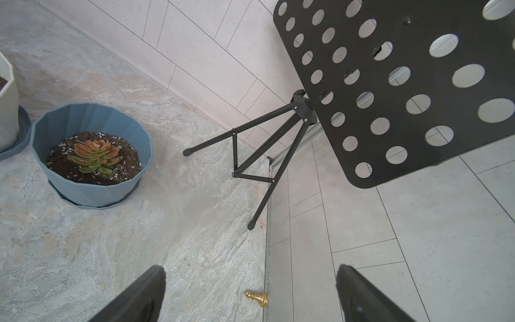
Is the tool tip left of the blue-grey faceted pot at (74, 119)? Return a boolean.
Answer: false
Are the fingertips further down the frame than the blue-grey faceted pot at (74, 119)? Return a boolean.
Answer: True.
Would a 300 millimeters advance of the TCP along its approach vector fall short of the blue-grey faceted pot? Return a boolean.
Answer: false
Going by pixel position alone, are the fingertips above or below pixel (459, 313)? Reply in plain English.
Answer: In the image, the fingertips are above pixel (459, 313).
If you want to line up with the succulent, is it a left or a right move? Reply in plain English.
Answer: Compared with the jaws, the succulent is off to the left.
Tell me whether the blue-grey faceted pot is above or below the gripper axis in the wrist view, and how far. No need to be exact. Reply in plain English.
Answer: On the wrist cam picture, the blue-grey faceted pot is away from where the fingers aim, vertically, by 30 millimeters up.
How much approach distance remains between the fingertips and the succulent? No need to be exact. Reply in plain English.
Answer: Along the tool axis, the succulent sits beyond the tool tip by 208 millimeters.
